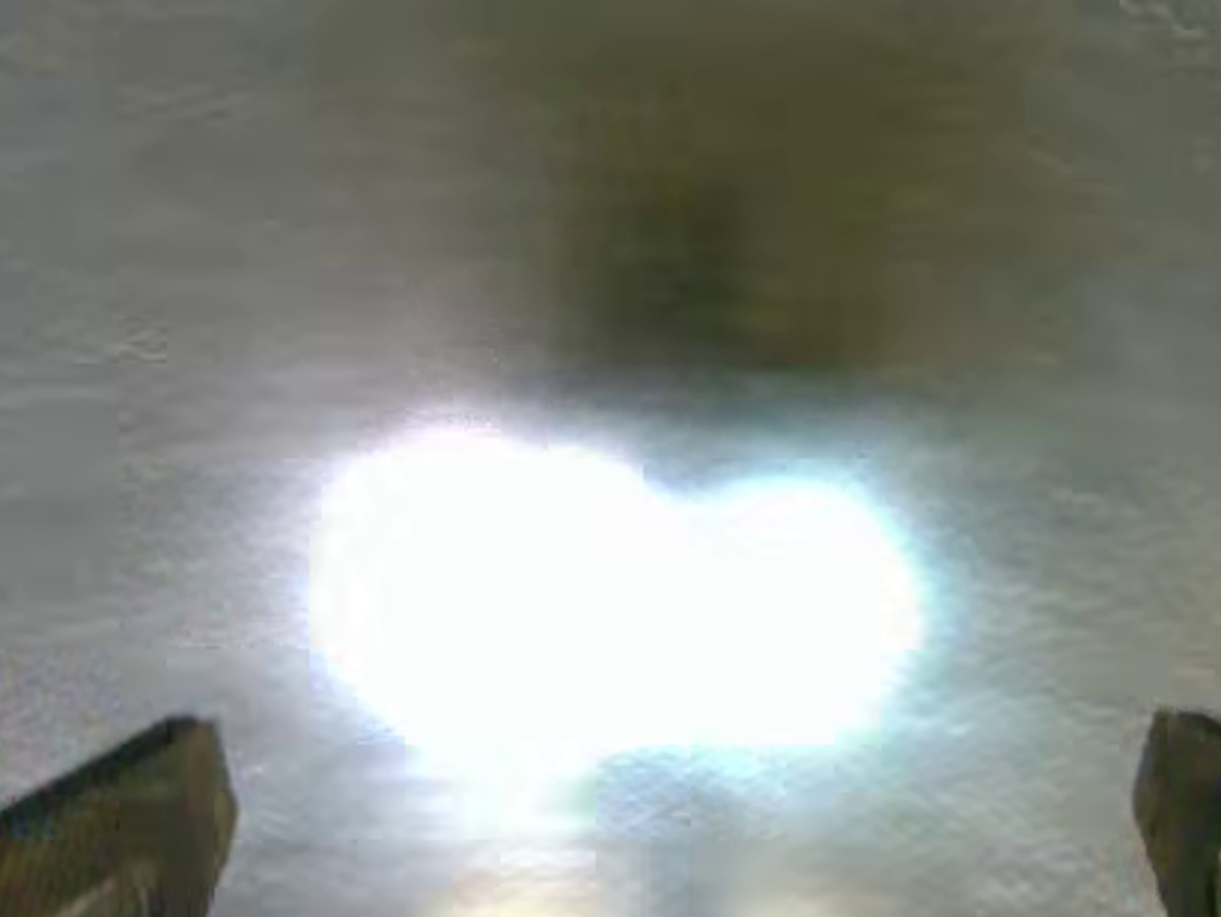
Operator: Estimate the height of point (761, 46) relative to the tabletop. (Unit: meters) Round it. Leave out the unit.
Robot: 0.00
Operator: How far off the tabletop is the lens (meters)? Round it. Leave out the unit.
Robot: 0.21
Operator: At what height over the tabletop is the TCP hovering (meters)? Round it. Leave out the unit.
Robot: 0.12
